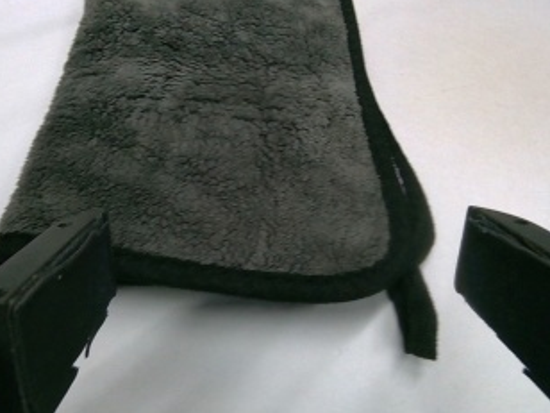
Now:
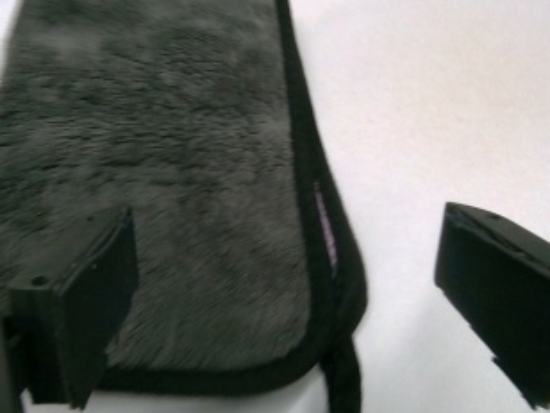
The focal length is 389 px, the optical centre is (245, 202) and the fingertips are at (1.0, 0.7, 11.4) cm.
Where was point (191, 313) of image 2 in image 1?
[280, 226]
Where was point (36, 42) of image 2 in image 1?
out of view
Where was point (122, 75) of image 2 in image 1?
[201, 29]
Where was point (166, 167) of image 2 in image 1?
[247, 106]
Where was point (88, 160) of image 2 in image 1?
[172, 94]
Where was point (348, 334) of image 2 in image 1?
[417, 263]
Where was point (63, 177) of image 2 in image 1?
[149, 107]
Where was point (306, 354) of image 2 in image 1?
[390, 267]
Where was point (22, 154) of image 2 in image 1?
[110, 83]
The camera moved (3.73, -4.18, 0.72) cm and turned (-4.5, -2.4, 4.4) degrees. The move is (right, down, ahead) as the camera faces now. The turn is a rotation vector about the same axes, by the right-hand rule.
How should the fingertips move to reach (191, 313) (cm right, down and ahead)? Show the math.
Same point in image 1: (280, 226)
Lens distortion: small
Without the rotation = (280, 226) rotated by (4.5, 2.4, -4.4) degrees = (297, 192)
Disparity in y = 192 − 313 = -121 px
Pixels from centre = 192 − 202 = -10 px
Depth = (focal length × move down − pixels from centre × move ahead) / disparity = (389 × (-4.18) − (-10) × 0.72) / (-121) = (-1626.02 − (-7.2)) / (-121) = -1618.82 / (-121) = 13.4 cm
Right of the camera = (x − centre x) × depth / focal length = (191 − 245) × 13.4 / 389 = -1.9 cm
Down from the camera = (y − centre y) × depth / focal length = (313 − 202) × 13.4 / 389 = 3.8 cm
From the fingertips = (right, down, depth) − fingertips = (-1.9, 3.8, 13.4) − (1.0, 0.7, 11.4) = (-2.9, 3.1, 2.0) cm
Between the fingers? no
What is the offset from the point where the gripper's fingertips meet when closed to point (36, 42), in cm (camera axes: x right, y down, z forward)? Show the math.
Same point in image 1: out of view, so can't triangulate
Estimated depth ≈ 19.5 cm
Right of the camera = (x − centre x) × depth / focal length = (36 − 245) × 19.5 / 389 = -10.5 cm
Down from the camera = (y − centre y) × depth / focal length = (42 − 202) × 19.5 / 389 = -8.0 cm
From the fingertips = (right, down, depth) − fingertips = (-10.5, -8.0, 19.5) − (1.0, 0.7, 11.4) = (-11.5, -8.7, 8.1) cm
Between the fingers? no
